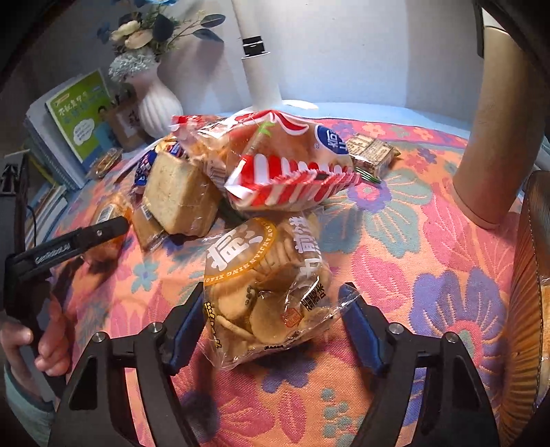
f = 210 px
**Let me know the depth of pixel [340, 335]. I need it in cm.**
Roughly 10.5 centimeters from the viewpoint.

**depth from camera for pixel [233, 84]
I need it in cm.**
It's roughly 34.2 centimeters from the lens.

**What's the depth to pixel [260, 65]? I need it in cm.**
Depth: 24.1 centimeters.

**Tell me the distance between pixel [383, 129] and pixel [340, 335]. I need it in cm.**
Around 23.7 centimeters.

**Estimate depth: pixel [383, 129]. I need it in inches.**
Its depth is about 8.5 inches.

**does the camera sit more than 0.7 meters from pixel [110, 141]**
no

